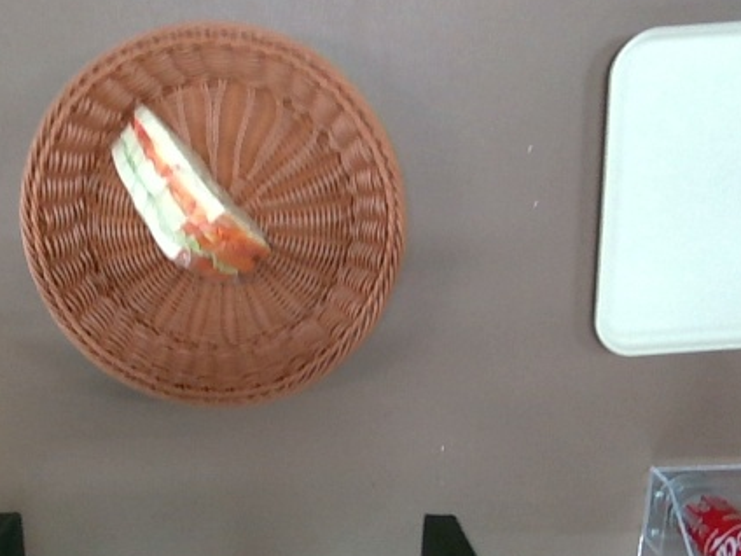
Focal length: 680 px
Would the sandwich have to move rightward in the picture to reach its centre?
Answer: Yes
To look directly at the basket @ (65, 280), should a person facing the camera head-on turn right or left?
Answer: Right
